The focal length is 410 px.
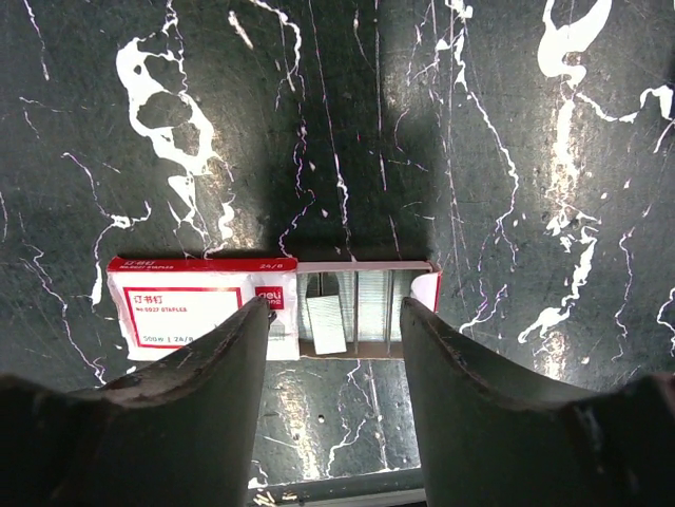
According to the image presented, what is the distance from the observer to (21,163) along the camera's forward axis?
5.47 inches

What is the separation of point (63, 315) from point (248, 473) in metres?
0.108

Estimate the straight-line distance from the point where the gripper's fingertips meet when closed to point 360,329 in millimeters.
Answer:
17

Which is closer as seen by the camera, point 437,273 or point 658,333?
point 437,273

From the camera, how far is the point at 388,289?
0.510 feet

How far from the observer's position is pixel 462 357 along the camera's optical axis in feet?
0.299

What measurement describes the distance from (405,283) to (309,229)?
0.041 metres

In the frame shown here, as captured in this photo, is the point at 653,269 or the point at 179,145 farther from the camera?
the point at 653,269

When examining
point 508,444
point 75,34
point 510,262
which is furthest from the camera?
point 510,262

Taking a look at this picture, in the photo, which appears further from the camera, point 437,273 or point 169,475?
point 437,273

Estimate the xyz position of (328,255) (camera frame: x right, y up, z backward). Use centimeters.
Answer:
(-0.5, 0.1, -15.5)

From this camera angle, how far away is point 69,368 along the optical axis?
0.176 meters

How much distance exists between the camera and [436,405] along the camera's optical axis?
0.311 ft

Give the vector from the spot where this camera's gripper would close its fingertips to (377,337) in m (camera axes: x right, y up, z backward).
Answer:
(0.016, -0.012, -0.014)

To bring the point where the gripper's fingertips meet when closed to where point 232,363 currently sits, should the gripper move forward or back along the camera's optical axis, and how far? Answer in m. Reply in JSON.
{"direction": "back", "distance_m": 0.055}

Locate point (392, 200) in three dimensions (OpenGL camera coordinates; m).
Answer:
(0.018, 0.020, -0.146)

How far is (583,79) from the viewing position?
0.130 m

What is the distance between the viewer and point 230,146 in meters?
0.137

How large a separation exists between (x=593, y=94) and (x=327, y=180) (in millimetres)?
90

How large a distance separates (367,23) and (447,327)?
9.2 centimetres

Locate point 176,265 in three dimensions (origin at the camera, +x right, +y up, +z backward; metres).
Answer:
(-0.059, -0.003, -0.148)

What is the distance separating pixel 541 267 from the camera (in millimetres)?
157

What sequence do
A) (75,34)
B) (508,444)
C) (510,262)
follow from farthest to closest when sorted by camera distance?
(510,262)
(75,34)
(508,444)

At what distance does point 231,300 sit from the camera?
14.9 cm

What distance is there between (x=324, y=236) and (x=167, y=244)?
5.8cm

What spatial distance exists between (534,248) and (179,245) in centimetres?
13.2

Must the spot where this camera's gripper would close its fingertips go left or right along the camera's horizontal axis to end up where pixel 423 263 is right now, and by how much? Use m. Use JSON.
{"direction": "right", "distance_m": 0.032}
